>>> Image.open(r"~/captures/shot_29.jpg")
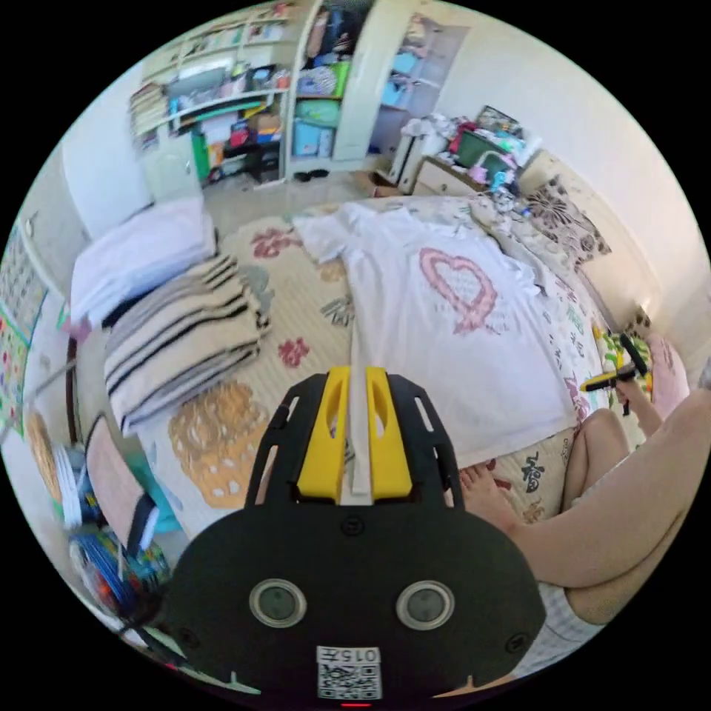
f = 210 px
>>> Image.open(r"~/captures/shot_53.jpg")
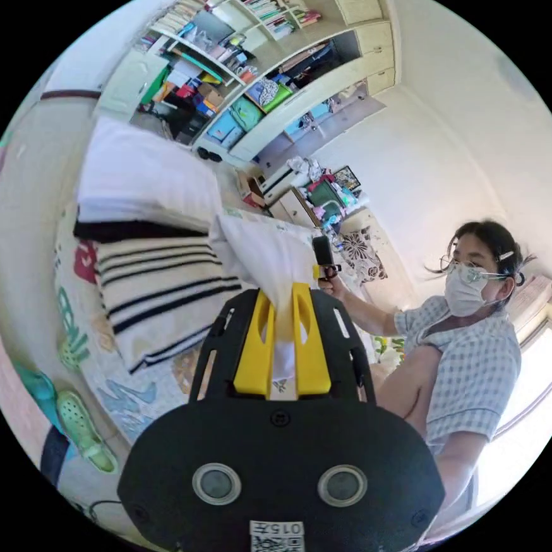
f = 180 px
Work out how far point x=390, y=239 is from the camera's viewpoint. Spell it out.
One thousand nine hundred sixty millimetres
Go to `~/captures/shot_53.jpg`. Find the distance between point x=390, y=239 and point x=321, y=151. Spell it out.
One thousand five hundred seventy-one millimetres
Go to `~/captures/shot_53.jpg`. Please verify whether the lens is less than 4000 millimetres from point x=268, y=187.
Yes
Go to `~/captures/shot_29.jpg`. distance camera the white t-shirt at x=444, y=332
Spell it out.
Four hundred millimetres
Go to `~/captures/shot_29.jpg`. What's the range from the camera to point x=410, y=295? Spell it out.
Four hundred twenty-two millimetres
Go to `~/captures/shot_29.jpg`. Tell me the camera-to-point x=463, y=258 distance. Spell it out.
Five hundred thirty-seven millimetres
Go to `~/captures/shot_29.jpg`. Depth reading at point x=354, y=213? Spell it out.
Five hundred thirty-one millimetres
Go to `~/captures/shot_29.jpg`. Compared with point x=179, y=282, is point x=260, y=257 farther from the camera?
Yes
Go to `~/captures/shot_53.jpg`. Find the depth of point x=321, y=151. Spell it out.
Two thousand one hundred thirty-four millimetres
